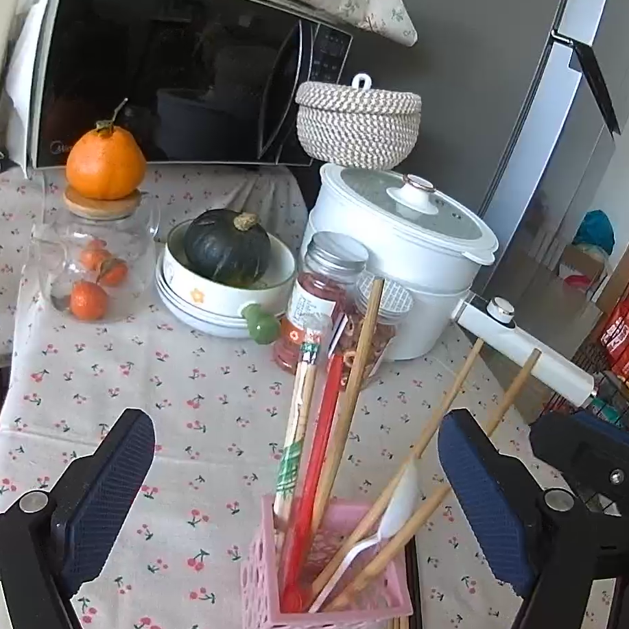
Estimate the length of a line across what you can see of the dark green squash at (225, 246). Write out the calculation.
Actual size ≈ 9.8 cm
Edge pixels: (183, 238), (270, 255)
Size in the image = √((270 - 183)² + (255 - 238)²) = 89 px
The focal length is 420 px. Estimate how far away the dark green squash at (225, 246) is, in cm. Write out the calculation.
Distance = focal length · actual size / size in the image = 420 · 9.8 / 89 = 46.2 cm
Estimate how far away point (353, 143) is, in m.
0.485
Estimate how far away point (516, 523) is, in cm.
6.8
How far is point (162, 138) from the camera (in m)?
0.505
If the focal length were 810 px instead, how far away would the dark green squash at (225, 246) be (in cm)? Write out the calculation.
Distance = focal length · actual size / size in the image = 810 · 9.8 / 89 = 89.2 cm
